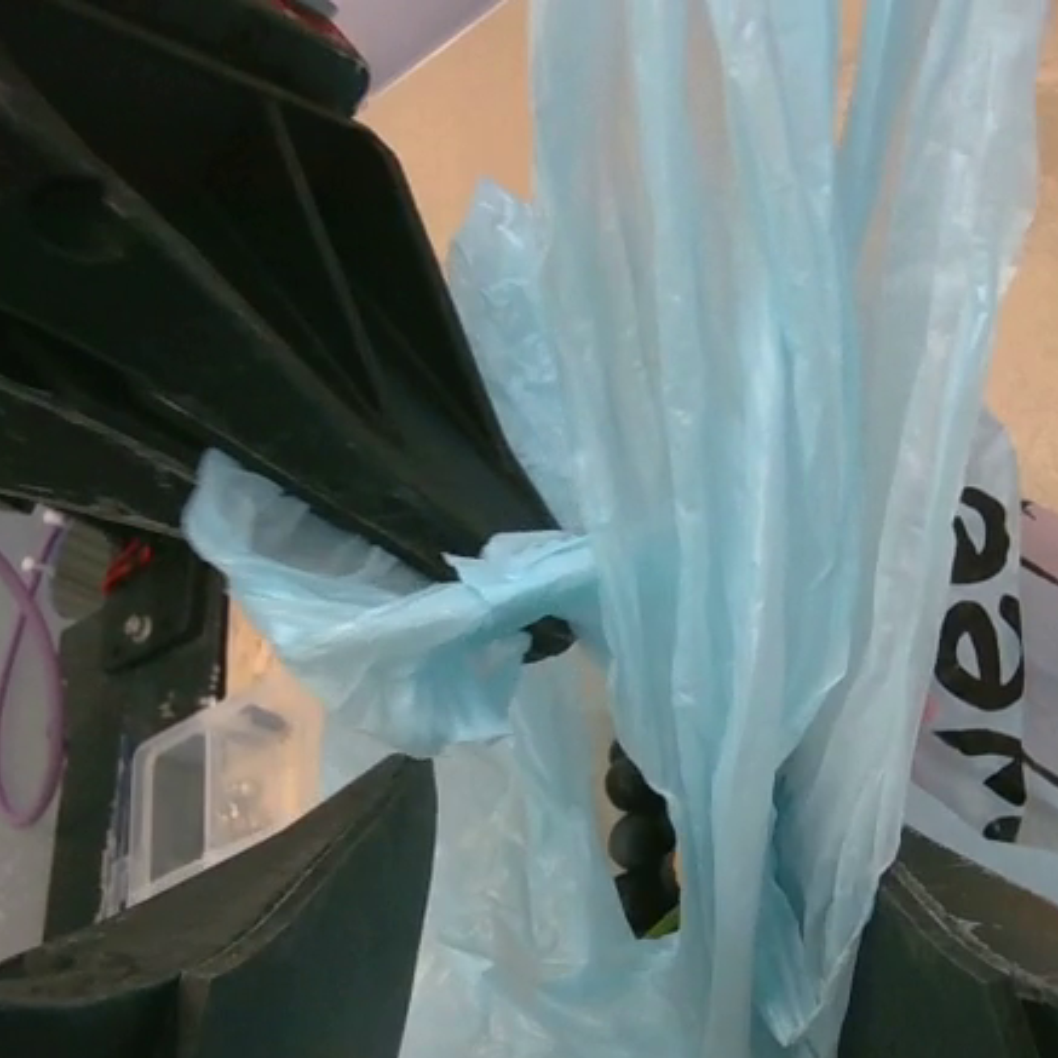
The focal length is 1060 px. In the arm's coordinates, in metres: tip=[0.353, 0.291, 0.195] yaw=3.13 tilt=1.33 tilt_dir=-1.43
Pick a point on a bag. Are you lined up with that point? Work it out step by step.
Bag: at (729, 301)
Where the gripper would land if it went straight down: (941, 946)
Error right in the picture ≈ 0.044 m, ignoring height (the point only appears left of the landing spot because of the viewpoint)
Error up in the picture ≈ 0.034 m
Picture right, in the arm's axes = (cos(yaw), sin(yaw)) = (cos(3.13), sin(3.13)) = (-1.000, 0.012)
Picture up, in the arm's axes = (-sin(yaw), cos(yaw)) = (-0.012, -1.000)
Move = error right × picture right + error up × picture up = 0.044 × (-1.000, 0.012) + 0.034 × (-0.012, -1.000) = (-0.044, -0.033) m
Goal = tip + move = (0.353, 0.291) + (-0.044, -0.033) = (0.309, 0.258) m
Length of the move = √((-0.044)² + (-0.033)²) = 0.055 m
Lined up (within 0.02 m)? 0.055 ≥ 0.02, so no
